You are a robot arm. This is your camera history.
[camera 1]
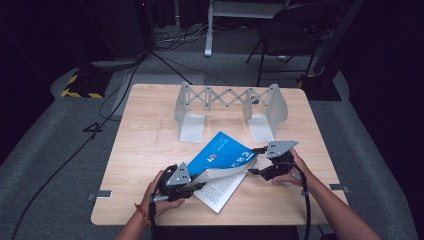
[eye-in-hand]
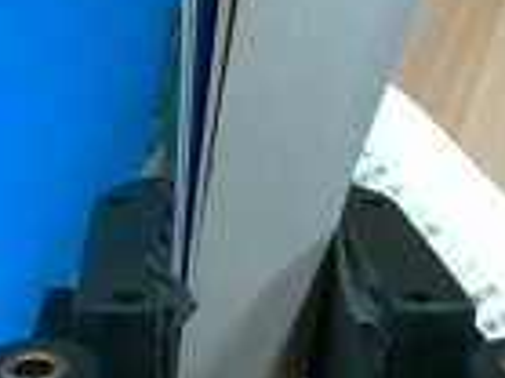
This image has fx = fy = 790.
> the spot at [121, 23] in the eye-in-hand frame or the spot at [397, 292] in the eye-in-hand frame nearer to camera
The spot at [397, 292] in the eye-in-hand frame.
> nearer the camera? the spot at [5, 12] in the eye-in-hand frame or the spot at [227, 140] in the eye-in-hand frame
The spot at [227, 140] in the eye-in-hand frame.
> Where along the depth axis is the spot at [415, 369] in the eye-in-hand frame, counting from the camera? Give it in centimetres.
8.0 cm.
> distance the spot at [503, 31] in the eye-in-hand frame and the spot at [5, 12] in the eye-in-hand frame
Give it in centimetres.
14.6 cm.
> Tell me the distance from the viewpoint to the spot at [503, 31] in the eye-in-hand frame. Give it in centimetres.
24.9 cm.
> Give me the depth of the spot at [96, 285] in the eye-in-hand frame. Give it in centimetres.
8.2 cm.
